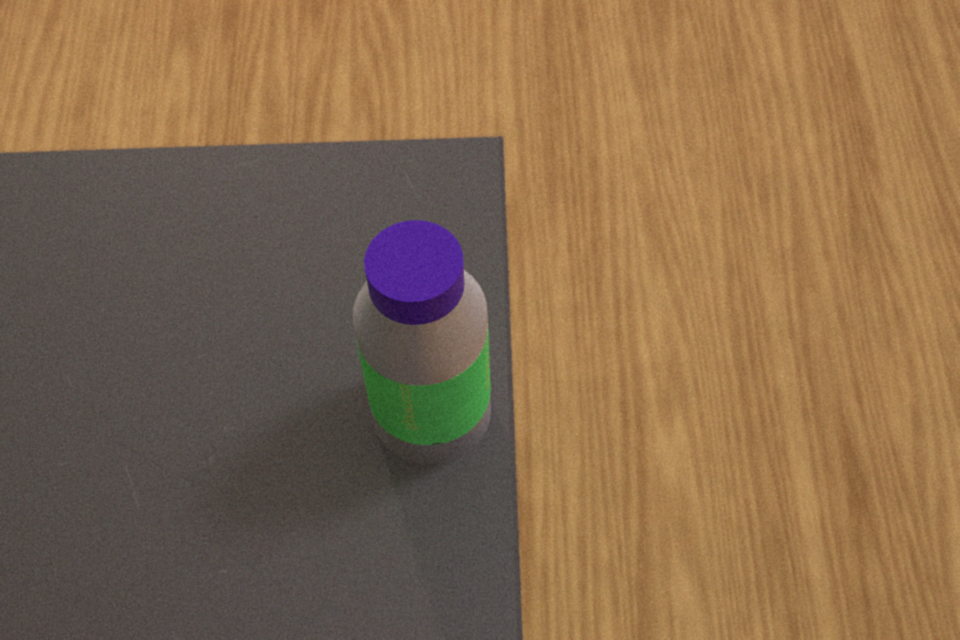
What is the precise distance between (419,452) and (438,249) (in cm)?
9.1

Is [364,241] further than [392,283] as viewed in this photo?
Yes

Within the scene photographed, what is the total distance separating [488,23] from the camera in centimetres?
160.9

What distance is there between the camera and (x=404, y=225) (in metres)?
0.40

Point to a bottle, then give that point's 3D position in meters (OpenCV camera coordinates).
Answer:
(423, 344), at (-0.017, 0.008, 0.404)

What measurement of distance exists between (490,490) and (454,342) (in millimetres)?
75

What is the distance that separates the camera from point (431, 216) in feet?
1.72

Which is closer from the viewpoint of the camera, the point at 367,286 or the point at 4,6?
the point at 367,286

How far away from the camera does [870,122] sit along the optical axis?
1509mm

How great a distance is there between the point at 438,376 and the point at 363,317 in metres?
0.03

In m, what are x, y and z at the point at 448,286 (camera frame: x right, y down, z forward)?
(-0.009, -0.010, 0.390)

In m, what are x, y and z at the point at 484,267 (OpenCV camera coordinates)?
(0.002, -0.020, 0.509)

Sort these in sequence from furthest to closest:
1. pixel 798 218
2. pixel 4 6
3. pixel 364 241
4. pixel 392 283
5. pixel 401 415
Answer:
pixel 4 6 → pixel 798 218 → pixel 364 241 → pixel 401 415 → pixel 392 283

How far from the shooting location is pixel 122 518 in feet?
1.50

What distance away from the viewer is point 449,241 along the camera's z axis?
39.9cm

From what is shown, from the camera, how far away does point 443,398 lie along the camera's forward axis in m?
0.43

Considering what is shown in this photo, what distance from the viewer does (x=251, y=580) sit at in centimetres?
44.3
